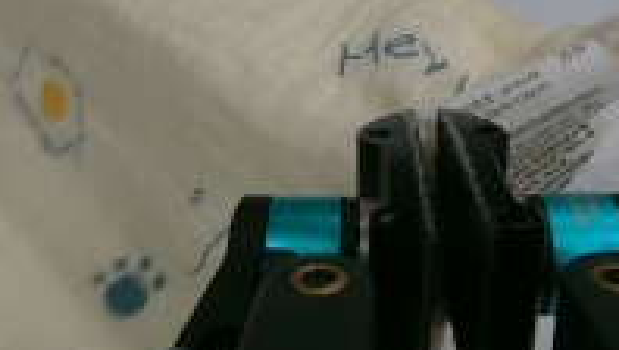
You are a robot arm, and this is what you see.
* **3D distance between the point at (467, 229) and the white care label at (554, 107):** 4.5 centimetres.
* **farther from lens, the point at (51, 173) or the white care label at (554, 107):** The point at (51, 173).
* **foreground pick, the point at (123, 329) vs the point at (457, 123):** The point at (457, 123).
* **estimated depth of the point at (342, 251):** 8.1 centimetres.
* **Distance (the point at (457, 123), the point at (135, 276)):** 9.3 centimetres.
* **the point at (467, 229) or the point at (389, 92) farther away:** The point at (389, 92).
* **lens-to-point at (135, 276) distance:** 15.8 centimetres.
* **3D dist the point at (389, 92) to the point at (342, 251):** 4.2 centimetres.
